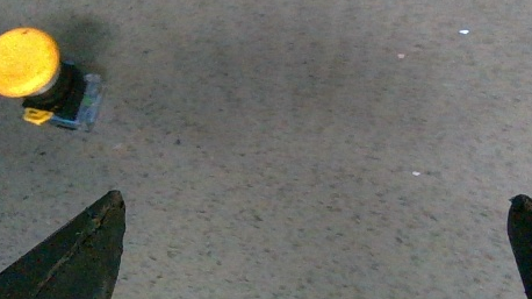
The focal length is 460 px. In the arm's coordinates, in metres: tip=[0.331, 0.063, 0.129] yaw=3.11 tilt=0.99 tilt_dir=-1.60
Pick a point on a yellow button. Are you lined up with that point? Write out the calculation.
Yellow button: at (21, 59)
Going straight down, the gripper lands at: (290, 287)
Offset right in the image ≈ -0.141 m
Offset up in the image ≈ 0.099 m
Image right, in the arm's axes = (cos(yaw), sin(yaw)) = (cos(3.11), sin(3.11)) = (-1.000, 0.032)
Image up, in the arm's axes = (-sin(yaw), cos(yaw)) = (-0.032, -1.000)
Move = offset right × image right + offset up × image up = -0.141 × (-1.000, 0.032) + 0.099 × (-0.032, -1.000) = (0.138, -0.104) m
New position = tip + move = (0.331, 0.063) + (0.138, -0.104) = (0.469, -0.041) m
Distance to move = √(0.138² + (-0.104)²) = 0.173 m
Lined up (within 0.02 m)? 0.173 ≥ 0.02, so no
